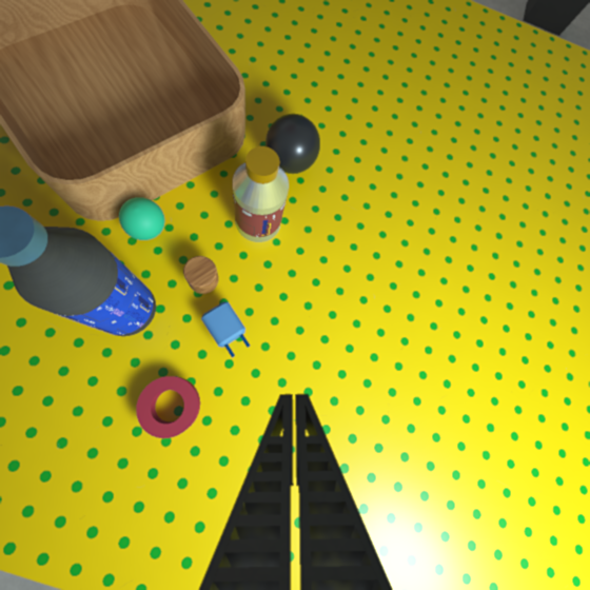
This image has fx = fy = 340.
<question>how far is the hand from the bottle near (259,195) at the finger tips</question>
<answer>About 236mm</answer>
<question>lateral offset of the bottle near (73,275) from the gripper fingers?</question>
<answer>142mm to the left</answer>
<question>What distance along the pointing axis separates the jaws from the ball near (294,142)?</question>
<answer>About 327mm</answer>
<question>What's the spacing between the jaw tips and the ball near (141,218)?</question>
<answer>About 298mm</answer>
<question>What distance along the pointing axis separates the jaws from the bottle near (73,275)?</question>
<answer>About 105mm</answer>
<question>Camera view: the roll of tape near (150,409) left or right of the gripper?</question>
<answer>Left</answer>
